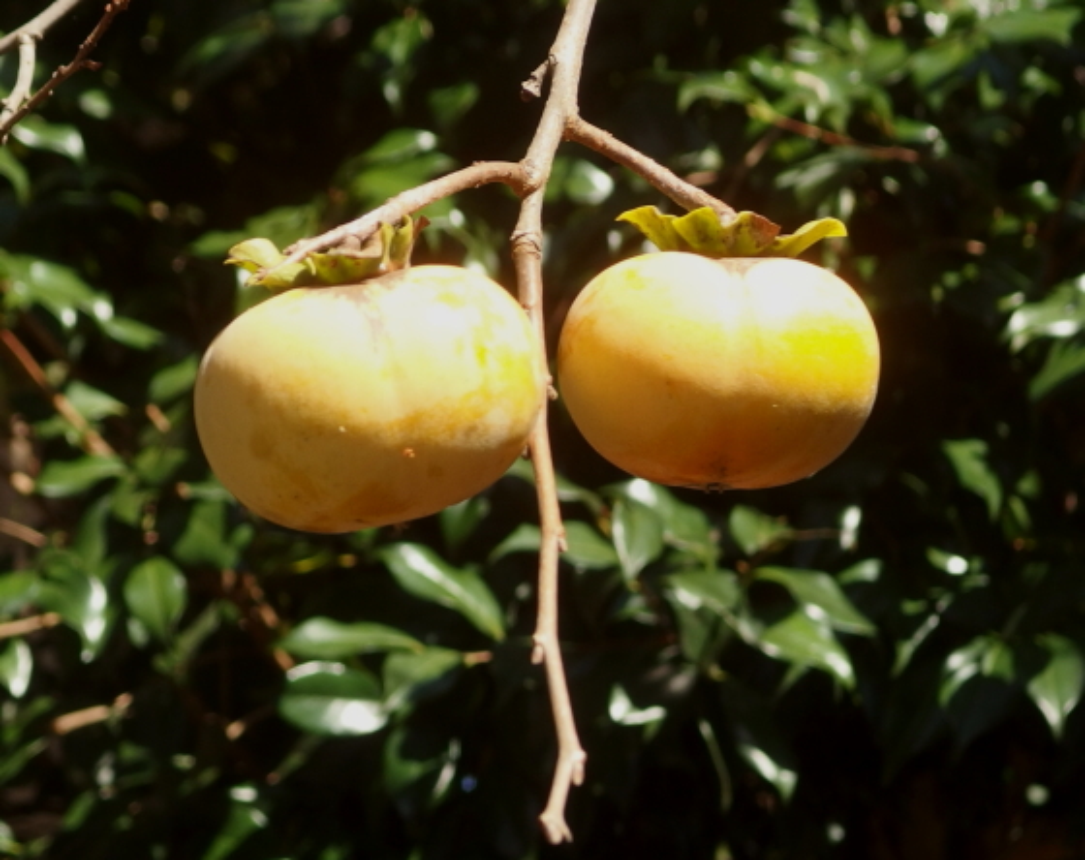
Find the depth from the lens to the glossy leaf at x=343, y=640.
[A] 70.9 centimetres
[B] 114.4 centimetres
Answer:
[A] 70.9 centimetres
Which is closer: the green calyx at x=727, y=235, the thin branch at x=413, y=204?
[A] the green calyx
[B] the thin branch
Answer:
[B] the thin branch
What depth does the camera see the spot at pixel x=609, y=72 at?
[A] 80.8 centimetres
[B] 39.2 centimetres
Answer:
[A] 80.8 centimetres
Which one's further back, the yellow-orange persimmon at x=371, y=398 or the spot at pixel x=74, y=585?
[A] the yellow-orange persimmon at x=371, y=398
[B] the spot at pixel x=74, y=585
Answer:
[B] the spot at pixel x=74, y=585
